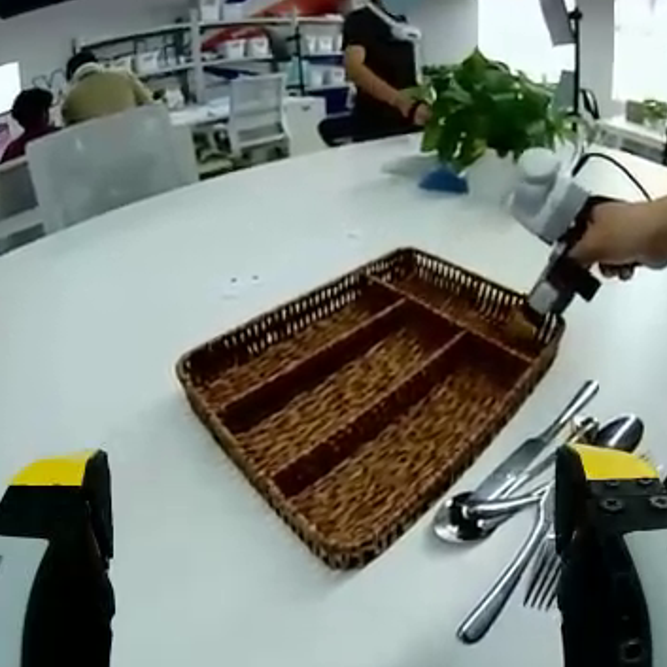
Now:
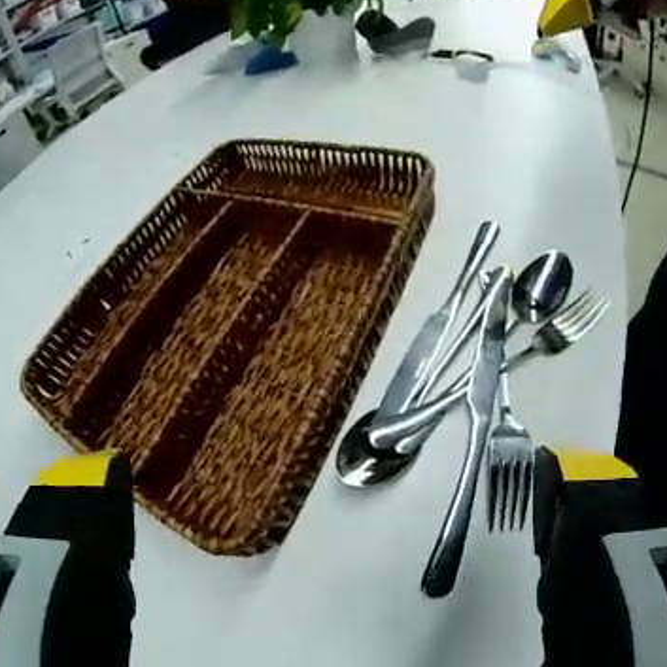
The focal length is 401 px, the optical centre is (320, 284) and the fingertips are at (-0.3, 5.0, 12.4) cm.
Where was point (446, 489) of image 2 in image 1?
[502, 564]
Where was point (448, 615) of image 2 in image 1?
[472, 658]
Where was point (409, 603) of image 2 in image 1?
[444, 640]
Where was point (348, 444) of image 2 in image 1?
[444, 509]
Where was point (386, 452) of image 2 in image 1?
[470, 523]
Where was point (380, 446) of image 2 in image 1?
[468, 518]
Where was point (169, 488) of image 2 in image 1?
[286, 497]
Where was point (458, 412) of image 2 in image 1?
[530, 511]
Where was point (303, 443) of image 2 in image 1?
[409, 498]
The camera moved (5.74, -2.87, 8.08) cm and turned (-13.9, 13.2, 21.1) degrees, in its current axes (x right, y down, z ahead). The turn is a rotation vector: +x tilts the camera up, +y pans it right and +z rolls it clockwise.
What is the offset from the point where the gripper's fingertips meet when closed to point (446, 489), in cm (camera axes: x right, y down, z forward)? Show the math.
Match in image 1: (502, 564)
Lens distortion: too large to triangulate
Depth by eye ≈ 20.9 cm
Right of the camera ≈ 7.5 cm
Down from the camera ≈ 12.2 cm
From the fingertips = (right, down, depth) - fingertips = (7.5, 12.2, 20.9) - (-0.3, 5.0, 12.4) = (7.8, 7.2, 8.5) cm
If I closed now, would that point be between the fingertips? no
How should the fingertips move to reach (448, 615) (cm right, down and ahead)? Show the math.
Match in image 1: (472, 658)
Lens distortion: too large to triangulate
Depth by eye ≈ 15.7 cm
Right of the camera ≈ 7.1 cm
Down from the camera ≈ 18.4 cm
From the fingertips = (right, down, depth) - fingertips = (7.1, 18.4, 15.7) - (-0.3, 5.0, 12.4) = (7.4, 13.4, 3.3) cm
If I closed now, would that point be between the fingertips? no
